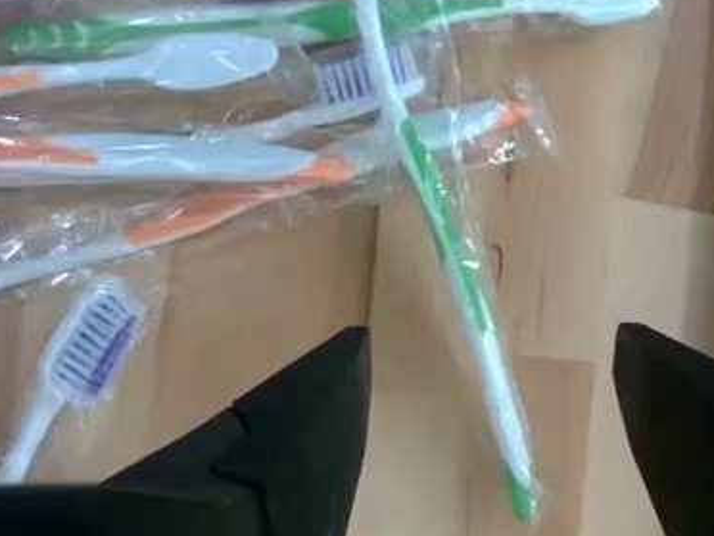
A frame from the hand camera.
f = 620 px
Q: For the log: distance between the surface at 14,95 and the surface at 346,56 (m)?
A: 0.081
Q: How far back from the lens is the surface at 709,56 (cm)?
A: 20.0
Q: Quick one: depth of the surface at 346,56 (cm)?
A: 17.5
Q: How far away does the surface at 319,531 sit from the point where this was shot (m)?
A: 0.080
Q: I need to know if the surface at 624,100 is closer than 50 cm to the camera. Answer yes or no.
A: yes
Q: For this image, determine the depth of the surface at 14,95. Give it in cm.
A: 15.8
